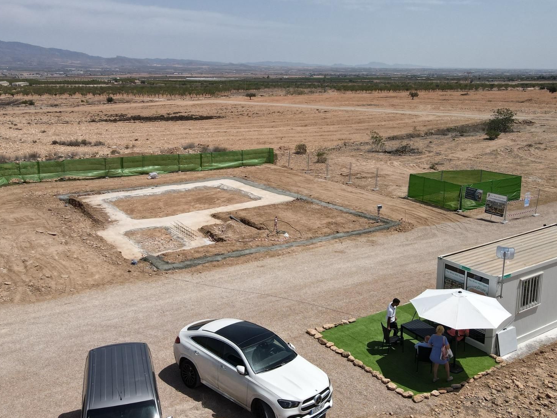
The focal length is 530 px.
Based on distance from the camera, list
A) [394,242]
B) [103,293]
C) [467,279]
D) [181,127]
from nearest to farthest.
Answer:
[467,279]
[103,293]
[394,242]
[181,127]

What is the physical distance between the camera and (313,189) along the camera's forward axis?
30265 millimetres

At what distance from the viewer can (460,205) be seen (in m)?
26.1

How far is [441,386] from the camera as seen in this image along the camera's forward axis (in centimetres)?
1140

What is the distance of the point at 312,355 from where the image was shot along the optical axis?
12586 mm

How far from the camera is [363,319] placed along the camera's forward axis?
14.6m

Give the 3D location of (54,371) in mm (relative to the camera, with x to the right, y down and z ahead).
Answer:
(-5002, 3627, 11903)

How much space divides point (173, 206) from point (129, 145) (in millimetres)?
22148

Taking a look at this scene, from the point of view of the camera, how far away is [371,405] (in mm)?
10636

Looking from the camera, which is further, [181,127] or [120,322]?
[181,127]

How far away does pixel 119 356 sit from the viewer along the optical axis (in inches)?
380

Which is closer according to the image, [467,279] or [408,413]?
[408,413]

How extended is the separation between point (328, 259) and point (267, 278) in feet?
9.59

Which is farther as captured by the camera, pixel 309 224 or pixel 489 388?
pixel 309 224

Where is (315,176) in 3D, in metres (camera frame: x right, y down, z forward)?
(2.47, -2.15, 34.52)

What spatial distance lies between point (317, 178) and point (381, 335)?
20513mm

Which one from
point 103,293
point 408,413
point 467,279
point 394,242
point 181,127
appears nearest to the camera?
point 408,413

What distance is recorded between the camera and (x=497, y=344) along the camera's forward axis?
12.7 metres

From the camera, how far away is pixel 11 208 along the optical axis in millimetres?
25092

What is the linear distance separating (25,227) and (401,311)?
1603 cm

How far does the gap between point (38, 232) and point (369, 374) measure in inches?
617

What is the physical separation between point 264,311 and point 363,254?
618 centimetres

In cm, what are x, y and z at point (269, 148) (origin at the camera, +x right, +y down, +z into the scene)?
(-66, -457, 3970)
